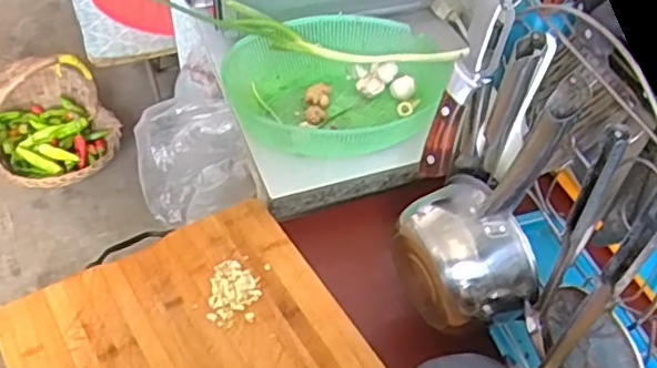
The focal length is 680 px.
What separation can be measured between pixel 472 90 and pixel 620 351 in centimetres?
27.6

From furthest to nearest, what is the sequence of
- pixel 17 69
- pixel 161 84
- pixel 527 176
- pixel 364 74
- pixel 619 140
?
pixel 161 84 → pixel 17 69 → pixel 364 74 → pixel 527 176 → pixel 619 140

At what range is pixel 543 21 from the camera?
60.8cm

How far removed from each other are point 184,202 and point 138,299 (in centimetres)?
41.8

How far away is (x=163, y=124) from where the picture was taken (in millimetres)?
1181

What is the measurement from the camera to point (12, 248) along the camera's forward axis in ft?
5.79

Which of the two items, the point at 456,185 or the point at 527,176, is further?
the point at 456,185

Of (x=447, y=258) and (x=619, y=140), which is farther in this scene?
(x=447, y=258)

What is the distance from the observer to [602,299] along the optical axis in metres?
0.55

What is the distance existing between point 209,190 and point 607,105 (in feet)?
2.58

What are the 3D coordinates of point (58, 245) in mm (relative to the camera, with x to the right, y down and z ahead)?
(-725, 165, 1830)

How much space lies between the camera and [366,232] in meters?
1.06

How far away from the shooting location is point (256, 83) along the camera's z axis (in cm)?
102.7

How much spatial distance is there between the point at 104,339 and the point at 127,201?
45.51 inches

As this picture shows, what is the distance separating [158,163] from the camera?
3.809 ft

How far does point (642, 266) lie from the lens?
0.51m

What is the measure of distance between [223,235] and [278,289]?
0.342ft

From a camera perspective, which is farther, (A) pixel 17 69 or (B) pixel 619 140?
(A) pixel 17 69

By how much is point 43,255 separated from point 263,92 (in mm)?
1071

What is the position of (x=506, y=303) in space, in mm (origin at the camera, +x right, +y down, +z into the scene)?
(182, 122, 698)

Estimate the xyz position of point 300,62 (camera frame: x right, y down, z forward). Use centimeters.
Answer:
(-4.3, -18.4, 103.4)

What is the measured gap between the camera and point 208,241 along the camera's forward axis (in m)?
0.87

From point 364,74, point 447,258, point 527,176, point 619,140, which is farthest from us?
point 364,74
